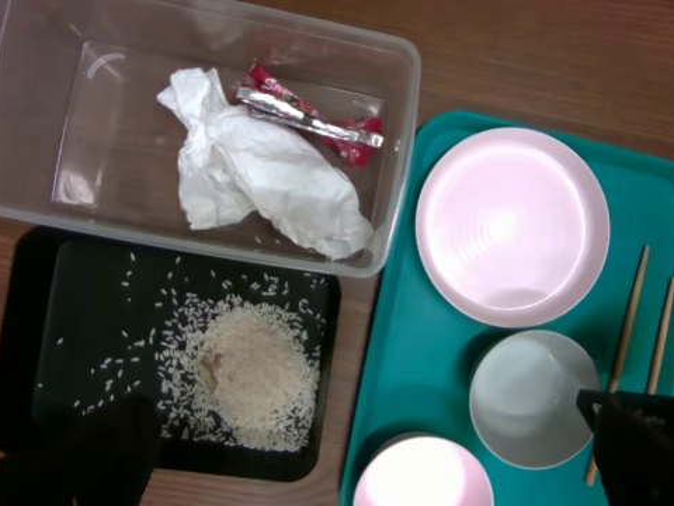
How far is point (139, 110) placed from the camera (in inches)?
17.29

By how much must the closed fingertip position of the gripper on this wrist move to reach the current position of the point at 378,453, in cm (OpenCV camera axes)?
(2.7, 13.4, 28.5)

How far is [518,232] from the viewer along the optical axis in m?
0.429

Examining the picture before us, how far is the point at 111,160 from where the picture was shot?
43.7cm

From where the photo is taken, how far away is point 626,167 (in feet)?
1.416

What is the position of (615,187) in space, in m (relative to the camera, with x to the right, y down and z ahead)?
(0.280, -0.066, 0.432)

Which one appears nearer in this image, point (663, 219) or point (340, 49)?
point (340, 49)

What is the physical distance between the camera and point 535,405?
41.8 centimetres

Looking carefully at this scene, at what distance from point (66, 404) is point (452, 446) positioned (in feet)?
1.127

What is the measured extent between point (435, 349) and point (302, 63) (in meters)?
0.289

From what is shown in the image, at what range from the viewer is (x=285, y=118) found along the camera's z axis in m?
0.407

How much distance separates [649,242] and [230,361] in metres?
0.425

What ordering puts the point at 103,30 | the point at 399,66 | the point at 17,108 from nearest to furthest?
the point at 399,66 < the point at 17,108 < the point at 103,30

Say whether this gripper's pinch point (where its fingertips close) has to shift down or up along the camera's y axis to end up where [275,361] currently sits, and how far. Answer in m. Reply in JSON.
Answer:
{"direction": "down", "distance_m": 0.066}

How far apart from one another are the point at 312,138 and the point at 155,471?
0.335 m

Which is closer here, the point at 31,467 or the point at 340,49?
the point at 31,467

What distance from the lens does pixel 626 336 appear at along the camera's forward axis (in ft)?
1.379

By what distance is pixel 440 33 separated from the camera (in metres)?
0.443

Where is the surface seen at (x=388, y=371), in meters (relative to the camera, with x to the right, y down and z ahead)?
(0.049, 0.112, 0.428)

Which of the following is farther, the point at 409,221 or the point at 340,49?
the point at 409,221

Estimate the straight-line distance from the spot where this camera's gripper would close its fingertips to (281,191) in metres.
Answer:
0.328

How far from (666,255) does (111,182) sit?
0.541 meters

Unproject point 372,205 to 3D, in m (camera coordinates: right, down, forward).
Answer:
(0.035, -0.045, 0.433)

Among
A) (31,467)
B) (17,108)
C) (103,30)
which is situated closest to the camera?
(31,467)

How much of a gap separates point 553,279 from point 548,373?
0.090m

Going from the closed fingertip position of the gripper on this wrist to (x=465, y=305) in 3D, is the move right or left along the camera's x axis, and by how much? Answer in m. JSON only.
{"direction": "right", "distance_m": 0.113}

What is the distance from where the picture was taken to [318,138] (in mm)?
432
